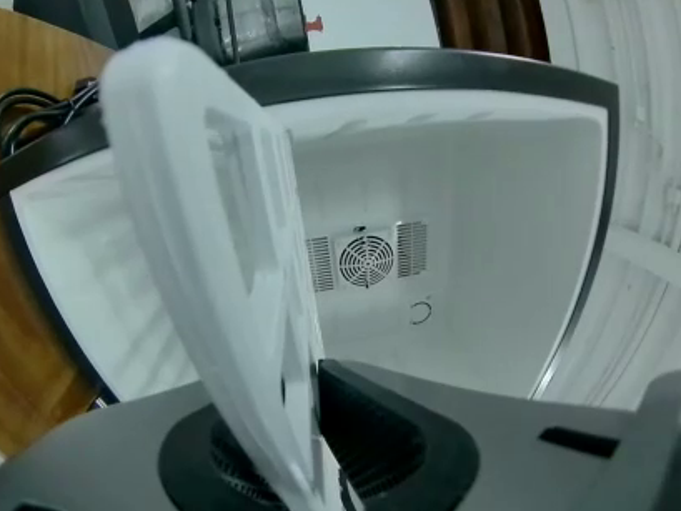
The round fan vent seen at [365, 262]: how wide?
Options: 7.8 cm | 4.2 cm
7.8 cm
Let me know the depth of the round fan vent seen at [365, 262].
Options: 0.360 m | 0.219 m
0.360 m
